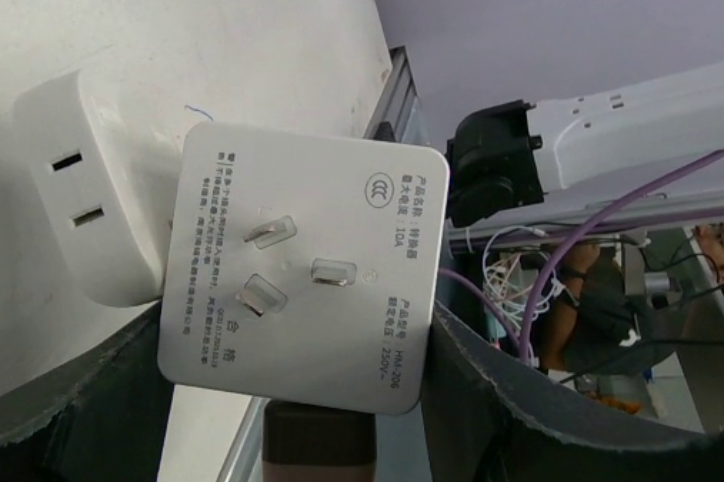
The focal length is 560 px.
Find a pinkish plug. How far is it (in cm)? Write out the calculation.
Position in the image: (319, 467)
Edge pixels: (263, 476), (374, 476)
Size in the image = 374 - 263 = 111 px
Real size ~ 2.5 cm
Depth = focal length * real size / size in the image = 560 * 2.5 / 111 = 12.6 cm
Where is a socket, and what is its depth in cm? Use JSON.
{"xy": [307, 260], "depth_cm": 12.0}
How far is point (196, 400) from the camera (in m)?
0.247
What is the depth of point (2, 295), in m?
0.168
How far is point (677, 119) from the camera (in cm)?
39.4
